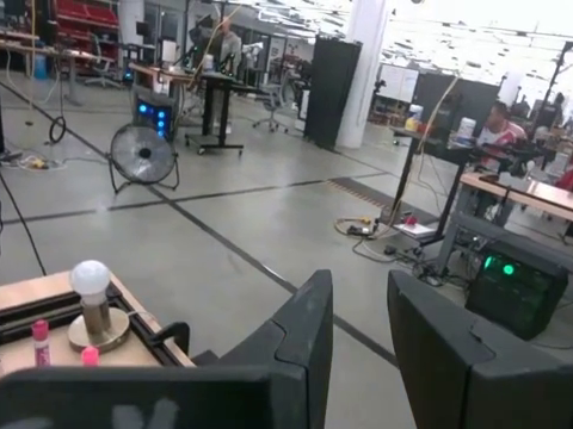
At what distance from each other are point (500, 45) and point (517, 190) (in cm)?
285.3

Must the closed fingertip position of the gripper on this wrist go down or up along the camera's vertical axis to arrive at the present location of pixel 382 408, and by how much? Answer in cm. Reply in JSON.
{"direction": "down", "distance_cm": 87.3}

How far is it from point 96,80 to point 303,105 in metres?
3.124

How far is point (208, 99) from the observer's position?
200.89 inches

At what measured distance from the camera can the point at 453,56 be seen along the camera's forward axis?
15.441ft

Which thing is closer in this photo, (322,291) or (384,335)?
(322,291)

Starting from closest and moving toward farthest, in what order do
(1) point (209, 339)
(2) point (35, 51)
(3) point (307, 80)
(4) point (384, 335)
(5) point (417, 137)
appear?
(1) point (209, 339) < (4) point (384, 335) < (5) point (417, 137) < (2) point (35, 51) < (3) point (307, 80)

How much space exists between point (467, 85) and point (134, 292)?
259.9 cm

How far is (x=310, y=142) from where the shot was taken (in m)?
6.464

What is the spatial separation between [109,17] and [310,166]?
138.67 inches

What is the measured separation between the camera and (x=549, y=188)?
2.569 metres

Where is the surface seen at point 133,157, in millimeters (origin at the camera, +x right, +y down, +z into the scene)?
(-1329, -496, 3513)

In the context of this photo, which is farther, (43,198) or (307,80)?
(307,80)

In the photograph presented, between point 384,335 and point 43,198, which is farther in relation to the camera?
point 43,198

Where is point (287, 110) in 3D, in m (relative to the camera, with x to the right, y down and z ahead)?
(0.027, -1.745, 6.504)

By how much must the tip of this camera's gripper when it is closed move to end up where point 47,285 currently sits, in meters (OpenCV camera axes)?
(-0.503, 0.125, 0.717)

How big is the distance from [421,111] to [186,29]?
3.816 m

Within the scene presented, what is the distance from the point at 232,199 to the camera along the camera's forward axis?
12.464 feet

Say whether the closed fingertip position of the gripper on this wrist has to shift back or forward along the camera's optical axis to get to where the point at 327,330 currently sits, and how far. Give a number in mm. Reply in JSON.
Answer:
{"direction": "back", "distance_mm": 28}

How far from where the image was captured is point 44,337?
1.893ft

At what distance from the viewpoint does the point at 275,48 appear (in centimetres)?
589.6

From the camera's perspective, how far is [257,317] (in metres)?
2.208

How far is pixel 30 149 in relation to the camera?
13.343 feet

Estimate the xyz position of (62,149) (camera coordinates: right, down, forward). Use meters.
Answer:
(-2.292, -0.670, 4.193)

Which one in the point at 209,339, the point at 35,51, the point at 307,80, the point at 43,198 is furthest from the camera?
the point at 307,80

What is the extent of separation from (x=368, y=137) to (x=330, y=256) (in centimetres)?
409.7

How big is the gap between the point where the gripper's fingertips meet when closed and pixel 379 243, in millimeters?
3435
